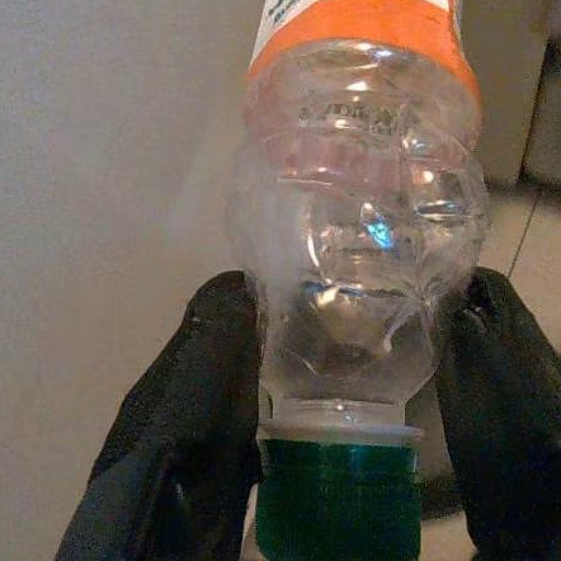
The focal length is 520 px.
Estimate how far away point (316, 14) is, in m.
0.100
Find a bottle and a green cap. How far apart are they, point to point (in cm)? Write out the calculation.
Bottle: at (358, 199), depth ≈ 8.4 cm
Green cap: at (339, 503), depth ≈ 7.9 cm
Offset across the image ≈ 4.7 cm
Depth offset = 8.4 - 7.9 = 0.5 cm
Total distance = √(offset across the image² + depth offset²) = √(4.7² + 0.5²) = 4.7 cm
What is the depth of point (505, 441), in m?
0.068
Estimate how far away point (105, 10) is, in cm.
20.9
